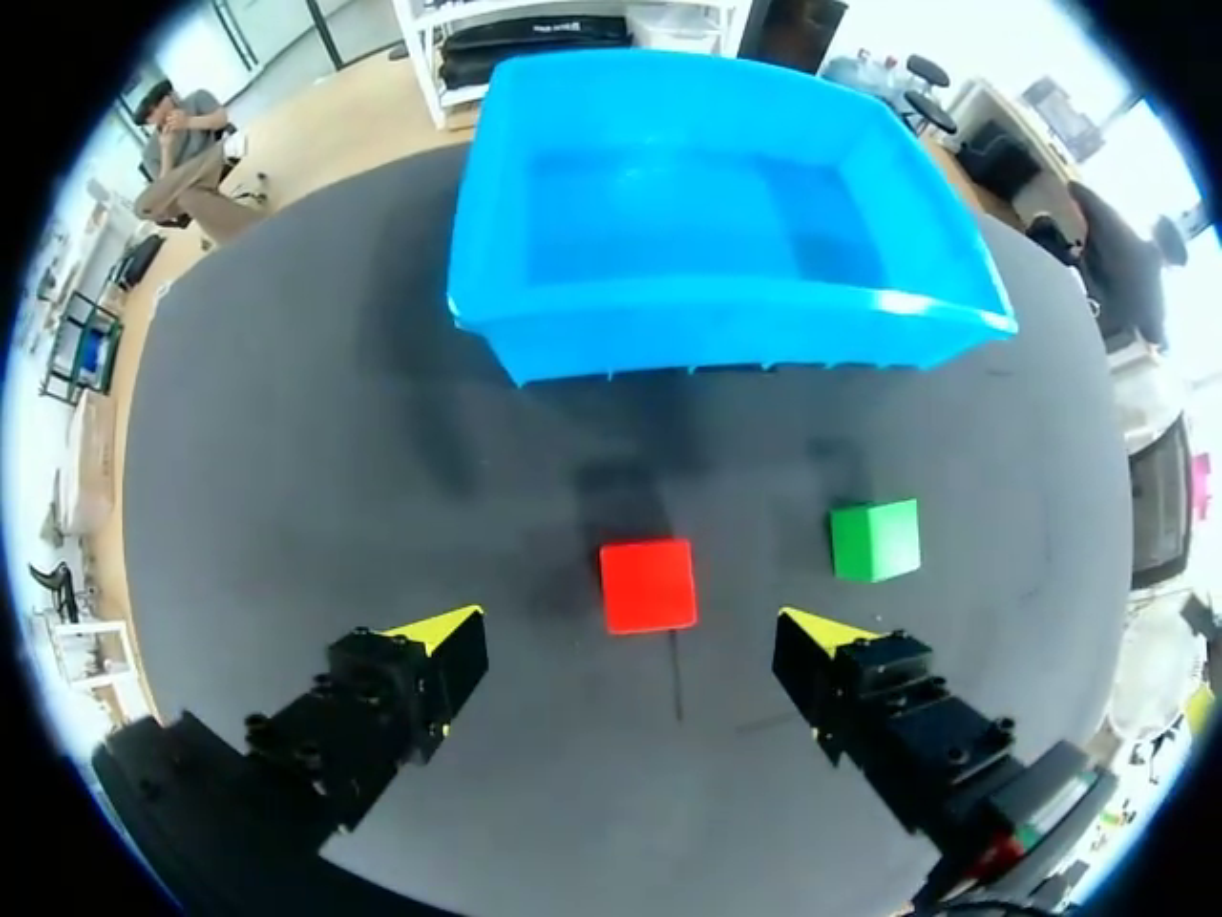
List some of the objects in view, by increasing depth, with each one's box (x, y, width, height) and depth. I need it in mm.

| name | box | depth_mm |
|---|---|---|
| red cube | [600, 539, 99, 95] | 125 |
| green cube | [831, 499, 89, 84] | 133 |
| blue plastic bin | [449, 50, 567, 334] | 172 |

